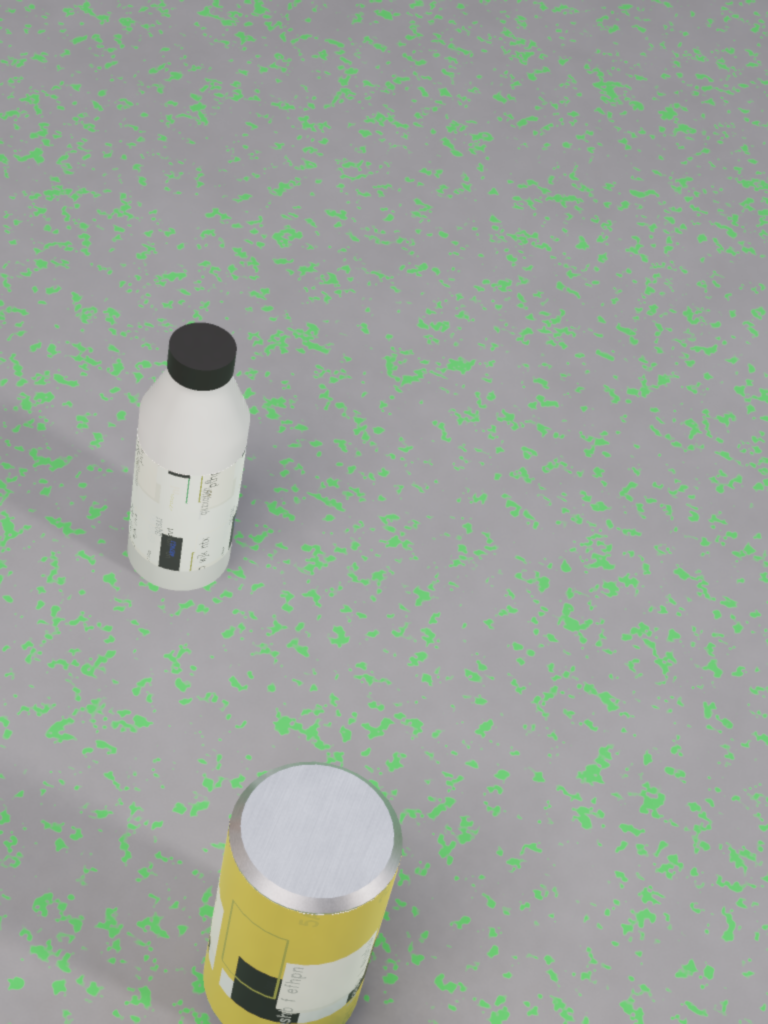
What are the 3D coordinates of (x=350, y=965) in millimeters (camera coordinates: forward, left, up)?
(766, 13, -176)

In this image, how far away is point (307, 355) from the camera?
1077 mm

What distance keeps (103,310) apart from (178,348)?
223 mm

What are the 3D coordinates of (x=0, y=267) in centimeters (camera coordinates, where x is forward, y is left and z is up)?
(108.5, 21.1, 13.5)

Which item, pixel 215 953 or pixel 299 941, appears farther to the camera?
pixel 215 953

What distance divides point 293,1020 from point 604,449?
0.398m

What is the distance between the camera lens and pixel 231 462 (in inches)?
35.46

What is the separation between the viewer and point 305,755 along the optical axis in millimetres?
907

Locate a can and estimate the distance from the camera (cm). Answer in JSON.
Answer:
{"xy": [300, 896], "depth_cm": 72.1}

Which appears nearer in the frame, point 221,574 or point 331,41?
point 221,574

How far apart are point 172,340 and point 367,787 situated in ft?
0.755

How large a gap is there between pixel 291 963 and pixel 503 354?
449mm

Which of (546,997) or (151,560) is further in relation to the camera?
(151,560)

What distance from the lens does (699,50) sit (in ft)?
4.343

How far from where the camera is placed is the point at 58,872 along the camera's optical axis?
2.784ft

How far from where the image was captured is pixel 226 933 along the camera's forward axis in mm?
765

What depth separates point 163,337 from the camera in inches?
42.10

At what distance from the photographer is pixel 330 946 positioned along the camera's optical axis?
0.743 metres
